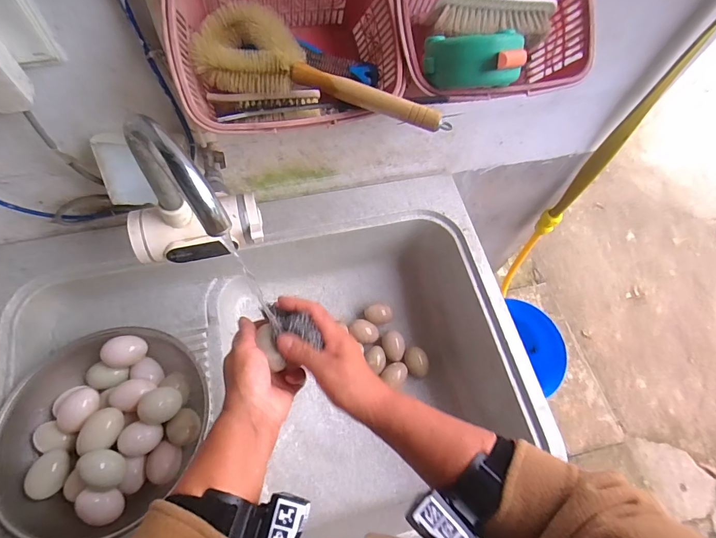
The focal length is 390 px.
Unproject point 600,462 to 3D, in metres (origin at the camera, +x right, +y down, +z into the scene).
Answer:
(0.801, 0.645, 1.323)

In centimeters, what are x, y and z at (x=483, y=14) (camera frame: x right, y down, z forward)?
(13.2, -27.0, 42.6)

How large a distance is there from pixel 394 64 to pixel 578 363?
143.4 centimetres

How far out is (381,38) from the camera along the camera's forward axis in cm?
40.9

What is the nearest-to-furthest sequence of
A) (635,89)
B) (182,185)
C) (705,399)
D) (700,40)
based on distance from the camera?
(182,185) → (700,40) → (635,89) → (705,399)

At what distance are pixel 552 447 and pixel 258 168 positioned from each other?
608mm

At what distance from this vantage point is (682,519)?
4.470ft

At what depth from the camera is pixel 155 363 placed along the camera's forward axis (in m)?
0.583

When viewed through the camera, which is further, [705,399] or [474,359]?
[705,399]

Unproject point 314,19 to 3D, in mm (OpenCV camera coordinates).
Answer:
(-49, -277, 437)

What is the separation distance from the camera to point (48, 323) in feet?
2.027

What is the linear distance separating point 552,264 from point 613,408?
2.039 ft

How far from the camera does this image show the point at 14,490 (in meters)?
0.468

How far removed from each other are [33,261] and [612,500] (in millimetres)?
781

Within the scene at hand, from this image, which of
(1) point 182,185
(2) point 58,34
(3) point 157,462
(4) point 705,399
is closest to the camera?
(1) point 182,185

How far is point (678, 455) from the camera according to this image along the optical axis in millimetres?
1443

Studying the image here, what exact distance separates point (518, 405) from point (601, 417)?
3.421 feet

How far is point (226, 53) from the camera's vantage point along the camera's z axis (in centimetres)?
35.9

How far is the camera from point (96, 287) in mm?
637

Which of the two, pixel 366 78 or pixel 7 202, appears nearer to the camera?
pixel 366 78

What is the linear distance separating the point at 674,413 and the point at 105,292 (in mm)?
1962

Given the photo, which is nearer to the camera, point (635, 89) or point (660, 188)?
point (635, 89)

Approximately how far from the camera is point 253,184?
641 millimetres
